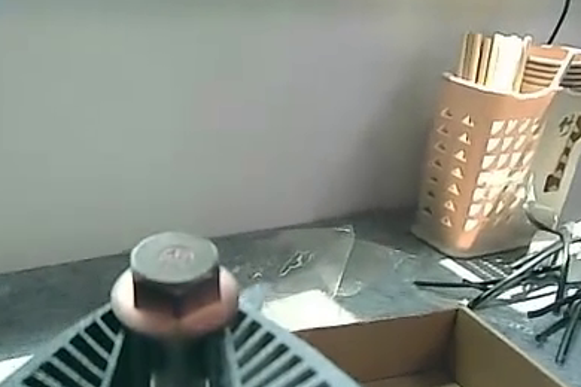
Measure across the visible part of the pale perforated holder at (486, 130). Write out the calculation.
True size ≈ 15.5 cm
Edge pixels: (468, 257), (495, 91)
Size in pixels = sqrt((495 - 468)^2 + (257 - 91)^2) = 168 px
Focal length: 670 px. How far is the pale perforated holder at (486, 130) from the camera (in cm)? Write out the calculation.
Depth = focal length * true size / size in pixels = 670 * 15.5 / 168 = 61.8 cm
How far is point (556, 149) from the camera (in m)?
0.636
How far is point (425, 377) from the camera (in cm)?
45.3
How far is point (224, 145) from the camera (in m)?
0.594
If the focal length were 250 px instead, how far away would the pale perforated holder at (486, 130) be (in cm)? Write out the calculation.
Depth = focal length * true size / size in pixels = 250 * 15.5 / 168 = 23.1 cm
